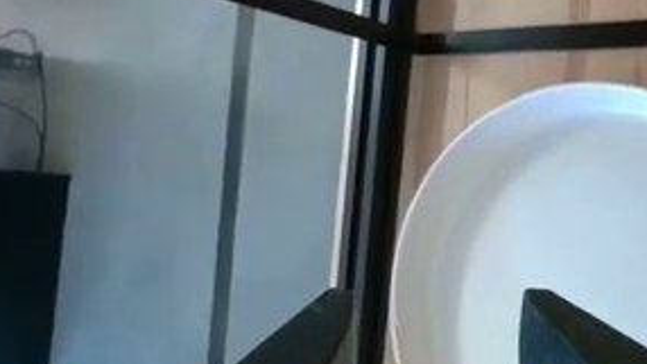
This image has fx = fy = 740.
The spot at x=82, y=150 lies at roughly 2.62 m from the camera.
The camera is separated from the spot at x=627, y=292 by 0.28 m.
From the viewpoint of this photo, the spot at x=645, y=127 is 0.28 m away.
The real-world distance between the spot at x=627, y=292 and the spot at x=645, y=127 is approximately 0.07 m.
Relative to the camera, the spot at x=424, y=91 sits at a depth of 0.37 m.
The vector from the spot at x=82, y=150 to the spot at x=243, y=46 has a length of 0.94 m.
